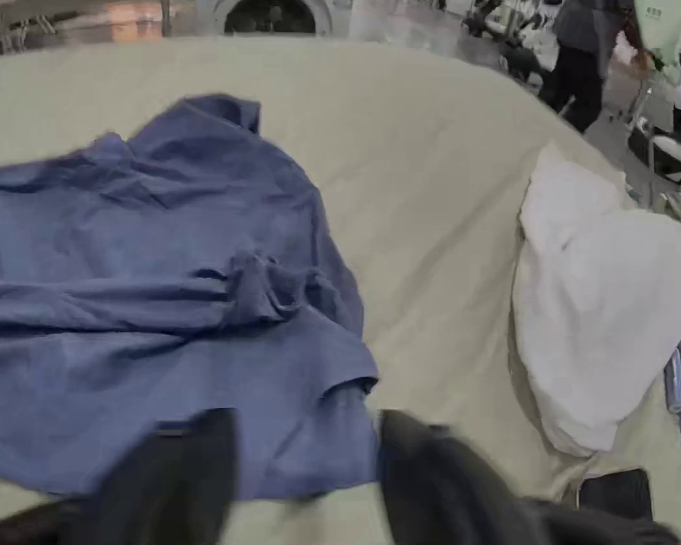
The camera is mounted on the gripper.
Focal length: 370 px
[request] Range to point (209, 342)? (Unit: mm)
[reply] I'd estimate 208 millimetres.
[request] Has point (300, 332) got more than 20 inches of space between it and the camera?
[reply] nope
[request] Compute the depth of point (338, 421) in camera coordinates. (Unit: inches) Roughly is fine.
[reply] Estimated at 7 inches.
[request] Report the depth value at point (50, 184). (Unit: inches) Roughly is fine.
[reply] Somewhere near 10 inches.
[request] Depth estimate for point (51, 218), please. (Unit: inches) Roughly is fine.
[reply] 10 inches.
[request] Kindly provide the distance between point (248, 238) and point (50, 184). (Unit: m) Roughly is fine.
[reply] About 0.21 metres apart.
